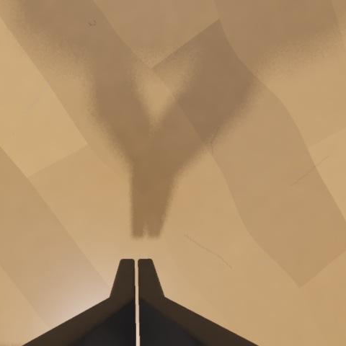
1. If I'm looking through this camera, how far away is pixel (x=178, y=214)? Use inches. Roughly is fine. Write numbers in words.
five inches
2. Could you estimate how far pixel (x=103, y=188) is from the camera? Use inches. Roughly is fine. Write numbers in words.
five inches
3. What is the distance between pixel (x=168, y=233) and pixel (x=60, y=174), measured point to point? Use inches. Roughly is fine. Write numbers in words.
two inches
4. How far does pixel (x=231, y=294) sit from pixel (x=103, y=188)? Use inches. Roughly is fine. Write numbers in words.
three inches
